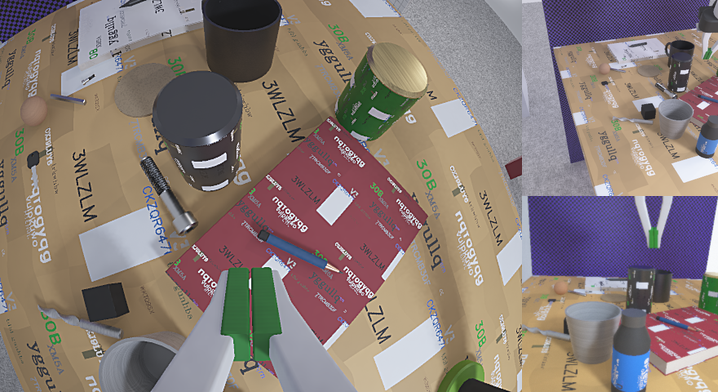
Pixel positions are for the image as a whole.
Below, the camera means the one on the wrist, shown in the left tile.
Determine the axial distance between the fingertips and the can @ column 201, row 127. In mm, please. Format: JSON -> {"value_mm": 93}
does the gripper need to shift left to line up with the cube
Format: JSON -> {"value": true}
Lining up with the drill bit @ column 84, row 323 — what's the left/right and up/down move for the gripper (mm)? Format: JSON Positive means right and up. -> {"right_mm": -182, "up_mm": -134}
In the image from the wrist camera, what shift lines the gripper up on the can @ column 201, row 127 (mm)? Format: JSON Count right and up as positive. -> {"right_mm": -31, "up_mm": 57}
